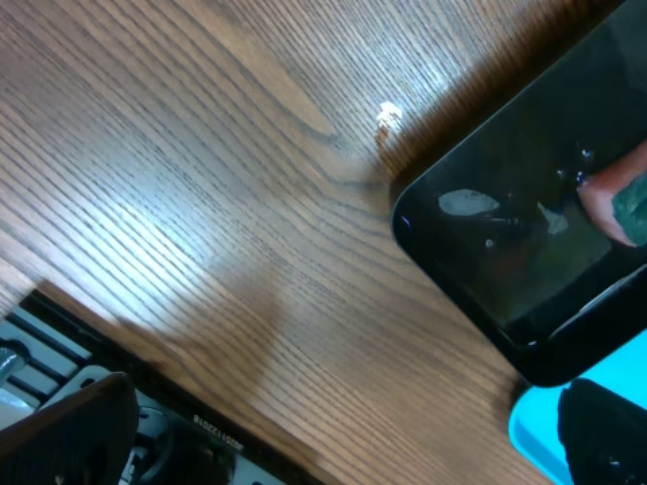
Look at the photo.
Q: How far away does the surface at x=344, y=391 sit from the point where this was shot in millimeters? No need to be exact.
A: Depth: 332mm.
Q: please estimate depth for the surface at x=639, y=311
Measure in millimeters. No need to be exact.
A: 280mm.
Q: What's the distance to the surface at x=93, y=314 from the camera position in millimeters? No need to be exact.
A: 292mm, roughly.
